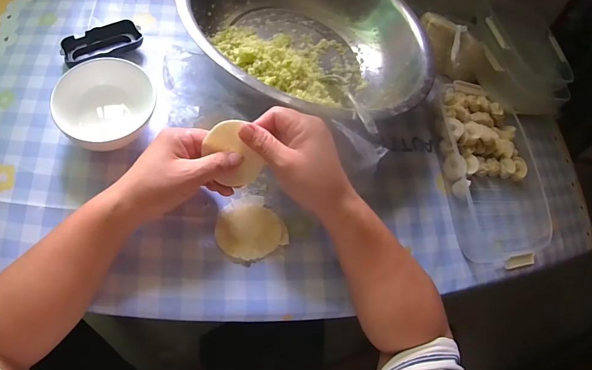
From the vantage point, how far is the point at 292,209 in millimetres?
420

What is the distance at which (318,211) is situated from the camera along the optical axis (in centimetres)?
33.9

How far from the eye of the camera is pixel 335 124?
1.188ft

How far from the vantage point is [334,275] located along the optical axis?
40.0 cm

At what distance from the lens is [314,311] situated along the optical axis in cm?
38.2

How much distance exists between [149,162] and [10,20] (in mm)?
390

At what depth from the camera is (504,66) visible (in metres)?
0.609

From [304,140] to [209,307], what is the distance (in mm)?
182

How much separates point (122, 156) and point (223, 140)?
133mm

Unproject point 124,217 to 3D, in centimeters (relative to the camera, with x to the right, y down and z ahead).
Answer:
(-14.1, 3.0, 28.7)

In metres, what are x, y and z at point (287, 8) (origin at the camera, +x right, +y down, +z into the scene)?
(-0.004, -0.292, 0.575)

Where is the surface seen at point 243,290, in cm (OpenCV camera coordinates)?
(-4.8, 10.6, 36.1)

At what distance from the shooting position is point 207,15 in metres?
0.484

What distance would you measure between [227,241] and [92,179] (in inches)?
6.35

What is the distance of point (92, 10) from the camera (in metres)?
0.450

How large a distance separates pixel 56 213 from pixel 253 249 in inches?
8.22

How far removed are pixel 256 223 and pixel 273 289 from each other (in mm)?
71

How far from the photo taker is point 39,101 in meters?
0.365
